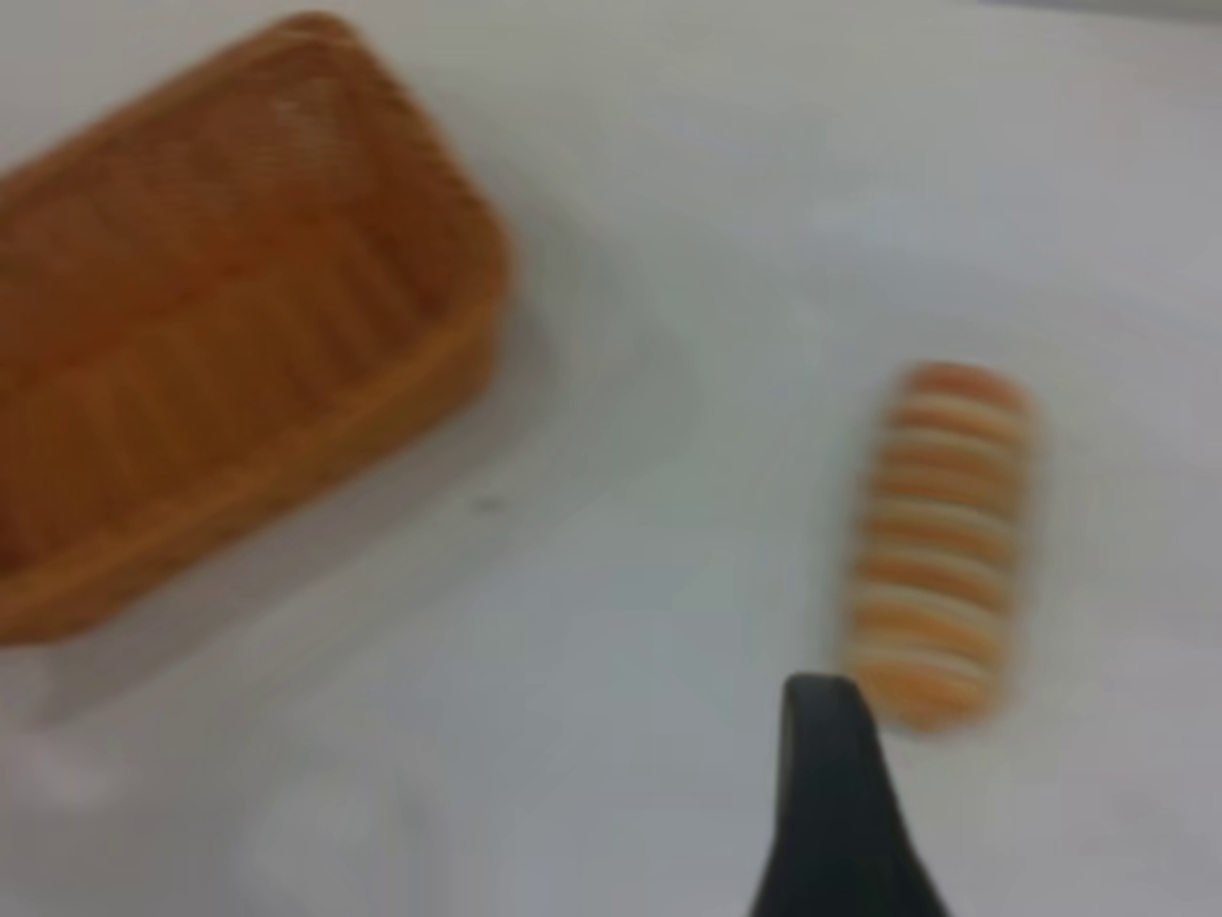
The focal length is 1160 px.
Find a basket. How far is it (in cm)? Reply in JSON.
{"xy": [256, 272], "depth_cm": 54.6}
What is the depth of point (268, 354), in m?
0.528
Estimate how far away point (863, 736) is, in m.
0.110
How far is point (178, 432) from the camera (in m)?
0.517
